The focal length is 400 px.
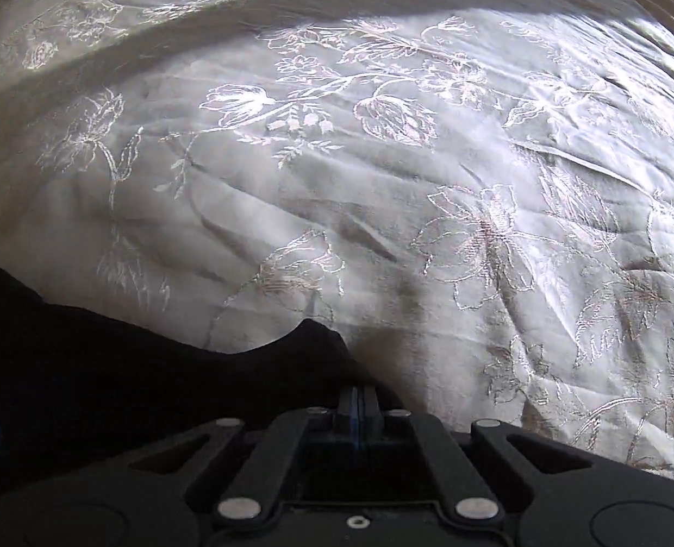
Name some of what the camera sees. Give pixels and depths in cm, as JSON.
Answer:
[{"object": "black pants", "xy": [94, 356], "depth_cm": 14.6}, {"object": "cream bedspread", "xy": [457, 182], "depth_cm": 22.0}]

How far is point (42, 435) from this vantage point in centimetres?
12.7

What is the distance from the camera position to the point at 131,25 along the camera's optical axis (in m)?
0.382

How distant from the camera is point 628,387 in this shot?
159 mm

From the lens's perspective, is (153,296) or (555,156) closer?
(153,296)

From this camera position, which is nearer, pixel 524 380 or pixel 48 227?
pixel 524 380

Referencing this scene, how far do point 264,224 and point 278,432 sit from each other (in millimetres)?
137

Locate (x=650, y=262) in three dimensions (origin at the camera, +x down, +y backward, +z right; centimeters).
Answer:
(-0.9, -19.3, 19.1)

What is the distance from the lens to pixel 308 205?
21.1 cm

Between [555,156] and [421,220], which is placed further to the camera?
[555,156]

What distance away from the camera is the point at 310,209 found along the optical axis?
0.688ft

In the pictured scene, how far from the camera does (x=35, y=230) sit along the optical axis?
0.212 metres

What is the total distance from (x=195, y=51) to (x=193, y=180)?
183 millimetres

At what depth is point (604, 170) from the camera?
23.0 centimetres

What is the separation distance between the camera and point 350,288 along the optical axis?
0.186m

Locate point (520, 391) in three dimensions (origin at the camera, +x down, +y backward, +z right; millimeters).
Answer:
(53, -163, 82)

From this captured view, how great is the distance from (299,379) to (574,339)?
13.4 centimetres

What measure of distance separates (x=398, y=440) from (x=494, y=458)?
2.5 centimetres
